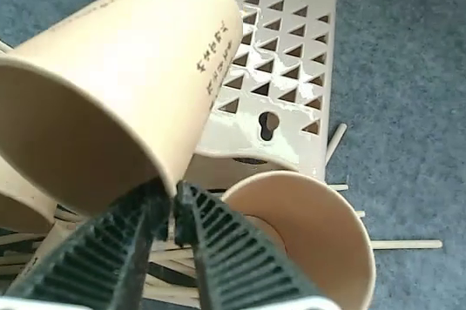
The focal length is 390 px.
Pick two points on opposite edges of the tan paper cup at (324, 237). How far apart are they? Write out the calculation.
Real span ≈ 6.4 cm
Opposite edges: (257, 174), (374, 284)
Span in the image = √((374 - 257)² + (284 - 174)²) = 161 px
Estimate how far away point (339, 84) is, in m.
0.315
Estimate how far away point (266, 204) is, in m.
0.217
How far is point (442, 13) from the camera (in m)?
0.347
